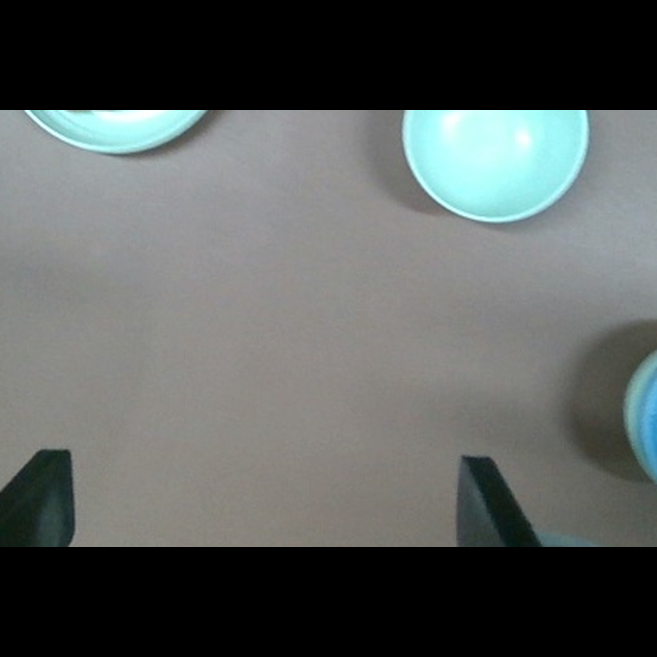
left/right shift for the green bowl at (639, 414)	256 millimeters to the right
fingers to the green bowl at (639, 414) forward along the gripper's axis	313 millimeters
